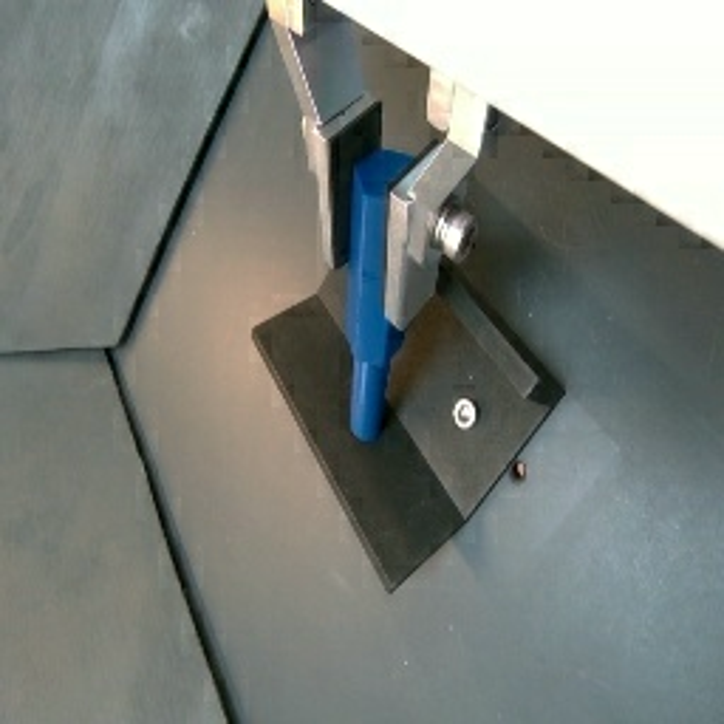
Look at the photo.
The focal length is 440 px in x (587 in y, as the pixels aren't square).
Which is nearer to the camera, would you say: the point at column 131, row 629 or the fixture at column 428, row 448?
fixture at column 428, row 448
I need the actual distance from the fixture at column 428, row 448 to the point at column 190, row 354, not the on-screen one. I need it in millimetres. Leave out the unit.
194
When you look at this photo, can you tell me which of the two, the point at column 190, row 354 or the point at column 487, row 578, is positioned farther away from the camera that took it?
point at column 190, row 354
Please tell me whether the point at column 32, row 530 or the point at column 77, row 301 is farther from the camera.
point at column 77, row 301
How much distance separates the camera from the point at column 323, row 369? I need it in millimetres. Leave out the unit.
220
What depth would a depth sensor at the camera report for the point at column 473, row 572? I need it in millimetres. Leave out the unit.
191
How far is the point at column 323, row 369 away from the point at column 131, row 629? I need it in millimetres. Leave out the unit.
188
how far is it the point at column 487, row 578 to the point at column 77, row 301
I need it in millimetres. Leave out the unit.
344
